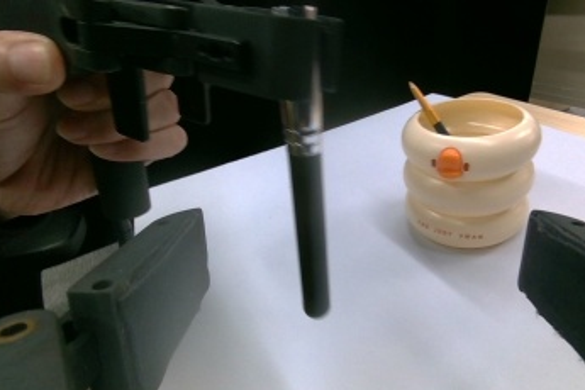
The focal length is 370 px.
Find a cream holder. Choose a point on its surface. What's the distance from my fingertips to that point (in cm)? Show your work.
Where the fingertips would meet: at (361, 224), depth ≈ 11.2 cm
Cream holder: at (468, 167), depth ≈ 25.5 cm
Forward = object depth - fingertip depth = 25.5 - 11.2 = 14.3 cm
Right of the fingertips ≈ 8.6 cm
Down from the fingertips ≈ -3.1 cm
Distance = sqrt(forward^2 + right^2 + down^2) = sqrt(14.3^2 + 8.6^2 + (-3.1)^2) = 17.0 cm
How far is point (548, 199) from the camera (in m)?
0.341
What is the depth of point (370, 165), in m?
0.454
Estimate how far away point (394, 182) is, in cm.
41.1
